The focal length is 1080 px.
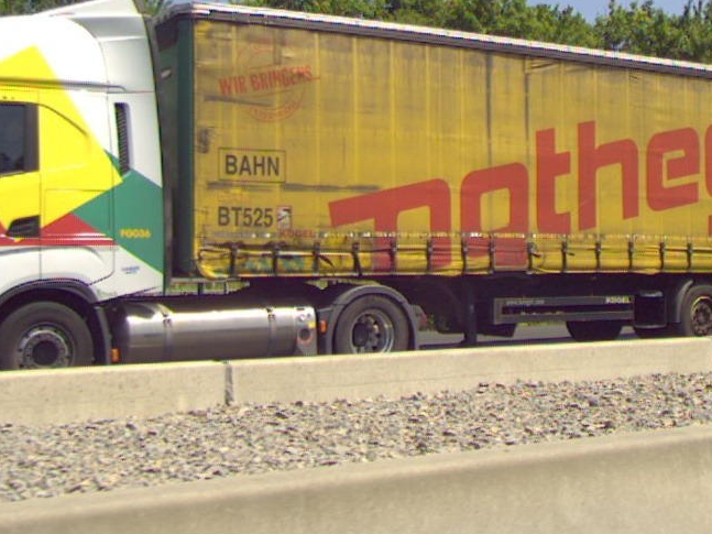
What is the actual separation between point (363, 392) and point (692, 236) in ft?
35.4

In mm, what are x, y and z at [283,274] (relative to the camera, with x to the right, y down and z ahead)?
(-789, 81, 11861)

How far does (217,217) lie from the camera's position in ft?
38.0

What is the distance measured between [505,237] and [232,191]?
12.3 ft

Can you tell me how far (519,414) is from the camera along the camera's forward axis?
199 inches

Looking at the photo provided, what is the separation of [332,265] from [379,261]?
2.11 ft

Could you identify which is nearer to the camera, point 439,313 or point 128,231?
point 128,231

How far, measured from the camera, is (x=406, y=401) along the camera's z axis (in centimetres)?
533

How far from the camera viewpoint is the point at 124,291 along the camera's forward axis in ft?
36.3

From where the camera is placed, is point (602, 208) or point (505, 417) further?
point (602, 208)

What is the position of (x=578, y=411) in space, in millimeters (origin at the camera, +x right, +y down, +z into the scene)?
(1038, 643, 5100)

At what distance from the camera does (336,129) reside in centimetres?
1228

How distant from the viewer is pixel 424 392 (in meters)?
5.83

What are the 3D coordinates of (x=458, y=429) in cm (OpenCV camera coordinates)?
(42, 63, 442)

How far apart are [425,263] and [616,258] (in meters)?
3.14

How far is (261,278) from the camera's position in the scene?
1184 cm

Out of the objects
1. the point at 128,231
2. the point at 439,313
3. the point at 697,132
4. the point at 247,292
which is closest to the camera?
the point at 128,231

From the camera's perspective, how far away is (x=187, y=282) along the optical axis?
39.3ft

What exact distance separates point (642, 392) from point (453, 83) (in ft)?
25.6

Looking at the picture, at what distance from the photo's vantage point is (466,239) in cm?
1329

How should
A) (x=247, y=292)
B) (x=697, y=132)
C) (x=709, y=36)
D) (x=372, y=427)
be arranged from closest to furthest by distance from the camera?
(x=372, y=427) < (x=247, y=292) < (x=697, y=132) < (x=709, y=36)

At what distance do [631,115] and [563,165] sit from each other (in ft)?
4.54

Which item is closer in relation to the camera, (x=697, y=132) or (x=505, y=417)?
(x=505, y=417)
